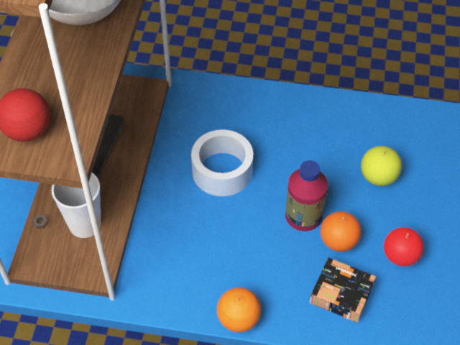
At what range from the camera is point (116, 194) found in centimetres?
140.4

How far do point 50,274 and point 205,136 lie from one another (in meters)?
0.336

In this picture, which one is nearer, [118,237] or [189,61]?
[118,237]

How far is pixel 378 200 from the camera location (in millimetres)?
1415

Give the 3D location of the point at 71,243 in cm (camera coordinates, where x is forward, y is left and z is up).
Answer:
(135.1, 24.8, -11.1)

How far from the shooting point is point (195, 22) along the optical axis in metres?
2.886

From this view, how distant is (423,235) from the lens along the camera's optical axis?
4.519 ft

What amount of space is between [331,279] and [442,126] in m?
0.386

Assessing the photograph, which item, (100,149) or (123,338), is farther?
(123,338)

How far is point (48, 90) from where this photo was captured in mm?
1147

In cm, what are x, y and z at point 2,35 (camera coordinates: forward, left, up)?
(285.1, 75.0, 45.1)

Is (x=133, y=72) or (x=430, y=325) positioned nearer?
(x=430, y=325)

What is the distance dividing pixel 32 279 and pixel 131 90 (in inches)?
15.73

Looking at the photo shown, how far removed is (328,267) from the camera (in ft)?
4.292

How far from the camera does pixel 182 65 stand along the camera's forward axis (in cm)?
277.4

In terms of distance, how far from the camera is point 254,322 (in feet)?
4.100

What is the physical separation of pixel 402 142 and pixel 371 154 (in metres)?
0.111
